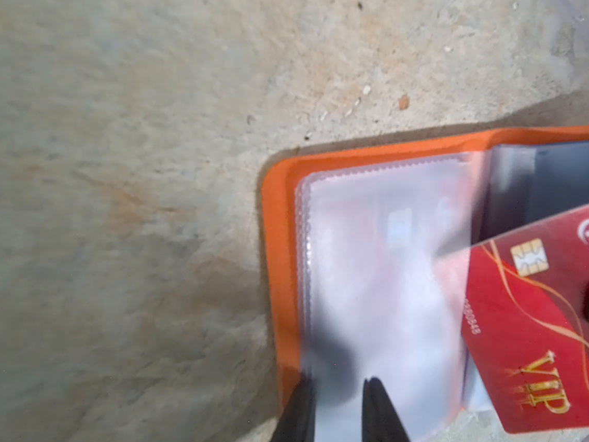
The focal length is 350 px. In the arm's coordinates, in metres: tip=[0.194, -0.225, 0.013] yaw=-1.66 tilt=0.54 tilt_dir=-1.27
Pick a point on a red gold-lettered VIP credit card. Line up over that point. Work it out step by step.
Red gold-lettered VIP credit card: at (552, 325)
Going straight down, the gripper lands at: (321, 380)
Error right in the picture ≈ 0.078 m
Error up in the picture ≈ 0.004 m
Picture right, in the arm's axes = (cos(yaw), sin(yaw)) = (cos(-1.66), sin(-1.66)) = (-0.089, -0.996)
Picture up, in the arm's axes = (-sin(yaw), cos(yaw)) = (0.996, -0.089)
Move = error right × picture right + error up × picture up = 0.078 × (-0.089, -0.996) + 0.004 × (0.996, -0.089) = (-0.003, -0.078) m
Target = tip + move = (0.194, -0.225) + (-0.003, -0.078) = (0.191, -0.303) m
Length of the move = √((-0.003)² + (-0.078)²) = 0.078 m
Lined up before the move (within 0.02 m)? 0.078 ≥ 0.02, so no
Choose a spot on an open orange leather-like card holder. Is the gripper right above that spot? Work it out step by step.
Open orange leather-like card holder: at (275, 245)
Going straight down, the gripper lands at: (321, 380)
Error right in the picture ≈ -0.012 m
Error up in the picture ≈ 0.042 m
Picture right, in the arm's axes = (cos(yaw), sin(yaw)) = (cos(-1.66), sin(-1.66)) = (-0.089, -0.996)
Picture up, in the arm's axes = (-sin(yaw), cos(yaw)) = (0.996, -0.089)
Move = error right × picture right + error up × picture up = -0.012 × (-0.089, -0.996) + 0.042 × (0.996, -0.089) = (0.043, 0.008) m
Target = tip + move = (0.194, -0.225) + (0.043, 0.008) = (0.237, -0.217) m
Length of the move = √(0.043² + 0.008²) = 0.044 m
Lined up (within 0.02 m)? 0.044 ≥ 0.02, so no
